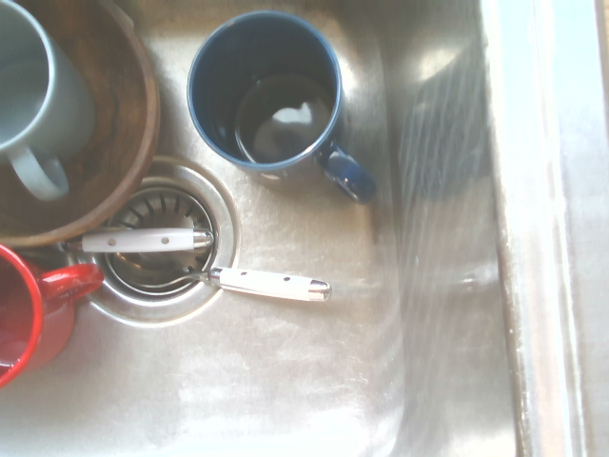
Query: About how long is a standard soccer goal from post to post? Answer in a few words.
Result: About 7.3 metres
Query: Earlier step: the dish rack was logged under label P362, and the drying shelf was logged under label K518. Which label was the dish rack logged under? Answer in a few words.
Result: Label P362
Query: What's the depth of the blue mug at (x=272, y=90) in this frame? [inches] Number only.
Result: 16.6
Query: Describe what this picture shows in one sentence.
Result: A metal sink seen from above holds a blue mug, a red mug, a pale grey mug inside a brown bowl, and two white-handled utensils lying over the drain.
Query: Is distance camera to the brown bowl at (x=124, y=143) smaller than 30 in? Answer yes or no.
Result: yes
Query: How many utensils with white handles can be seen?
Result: There are two utensils with white handles.
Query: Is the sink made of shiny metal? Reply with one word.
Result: Yes
